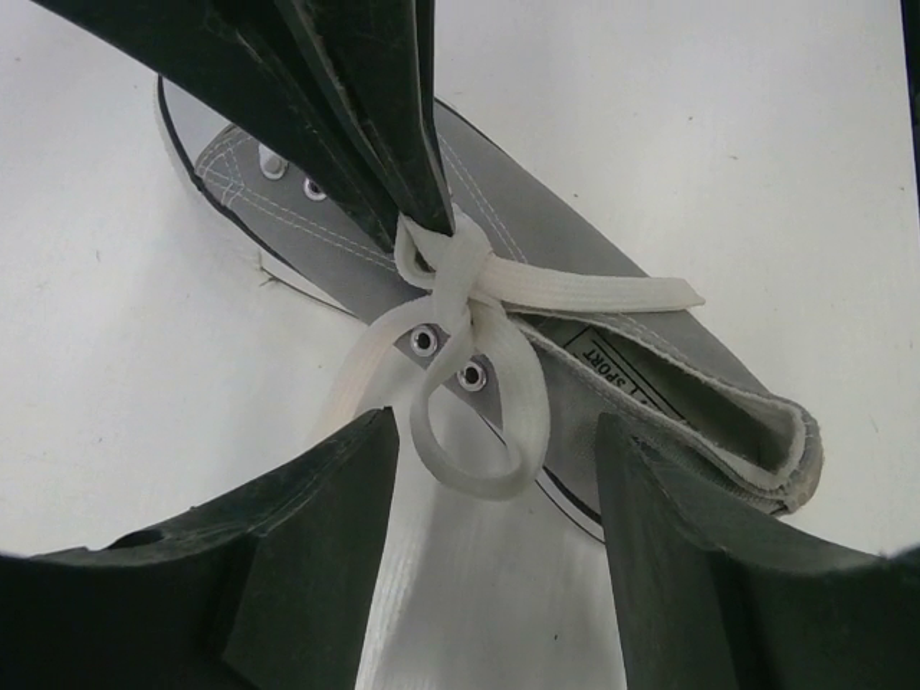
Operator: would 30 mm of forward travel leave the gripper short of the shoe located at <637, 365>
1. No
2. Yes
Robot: 1.
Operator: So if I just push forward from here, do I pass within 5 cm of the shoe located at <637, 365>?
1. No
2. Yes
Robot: 2.
